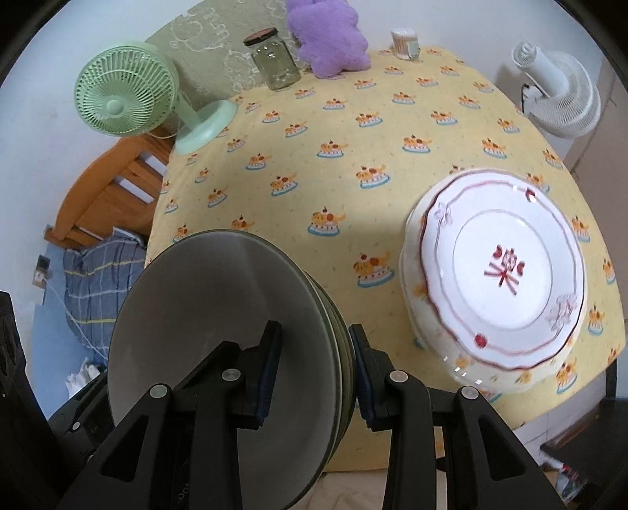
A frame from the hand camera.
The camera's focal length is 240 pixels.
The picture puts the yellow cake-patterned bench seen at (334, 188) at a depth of 27.8 cm.
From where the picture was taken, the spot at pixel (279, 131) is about 35.2 cm away.
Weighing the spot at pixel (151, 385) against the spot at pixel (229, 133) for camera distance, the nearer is the spot at pixel (151, 385).
